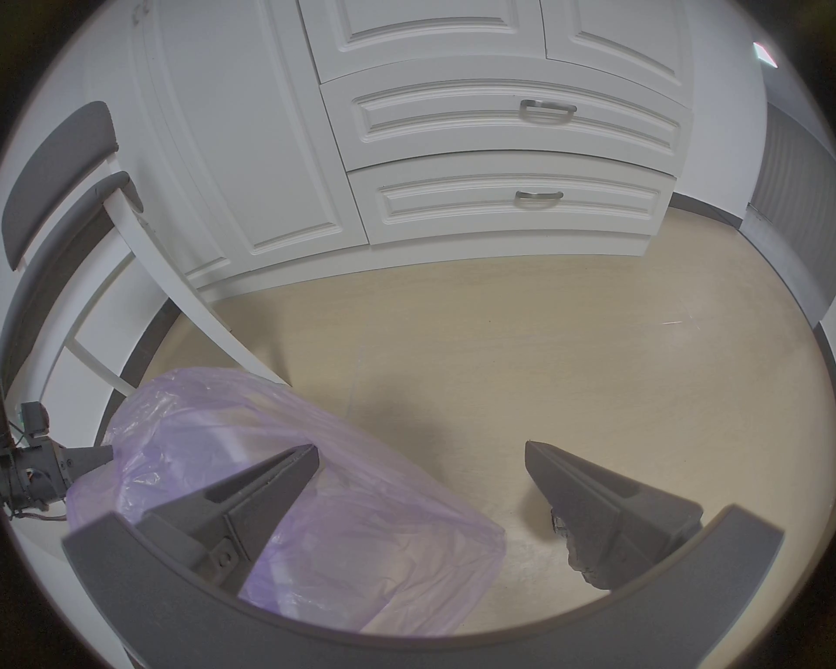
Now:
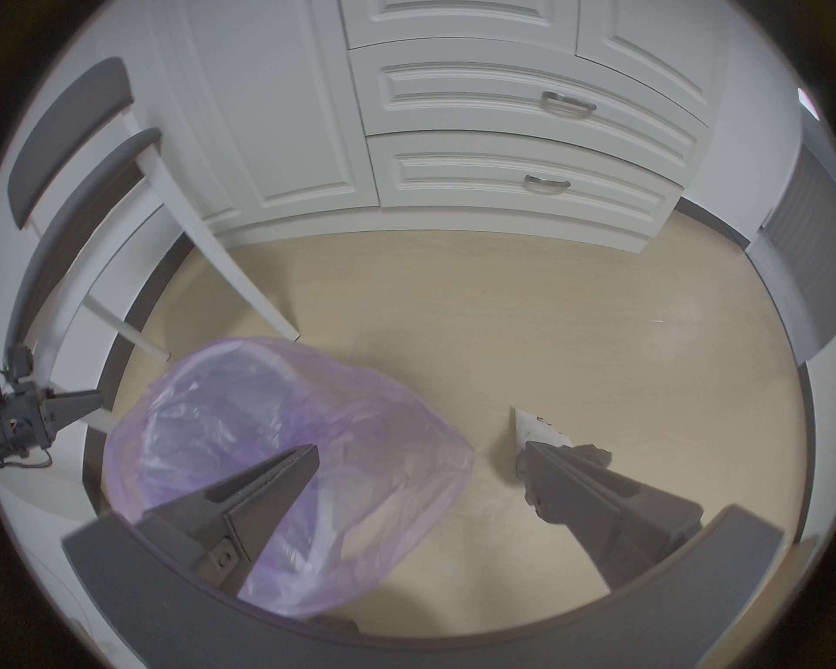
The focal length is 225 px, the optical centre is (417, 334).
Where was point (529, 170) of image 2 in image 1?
[518, 186]
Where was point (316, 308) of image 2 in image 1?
[308, 357]
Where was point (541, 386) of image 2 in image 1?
[569, 421]
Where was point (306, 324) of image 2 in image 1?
[299, 375]
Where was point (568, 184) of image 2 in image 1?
[561, 195]
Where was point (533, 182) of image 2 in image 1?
[524, 198]
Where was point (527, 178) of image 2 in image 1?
[517, 195]
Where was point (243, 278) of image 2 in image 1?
[221, 330]
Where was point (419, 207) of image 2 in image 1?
[410, 241]
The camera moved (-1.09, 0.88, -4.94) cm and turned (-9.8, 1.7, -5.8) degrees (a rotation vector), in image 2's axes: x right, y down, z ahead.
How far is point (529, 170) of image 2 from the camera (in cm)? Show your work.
In image 1: (518, 186)
Lens distortion: too large to triangulate
Estimated depth ≈ 39.3 cm
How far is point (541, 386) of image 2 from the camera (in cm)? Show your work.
In image 1: (569, 421)
Lens distortion: too large to triangulate
Estimated depth ≈ 36.3 cm
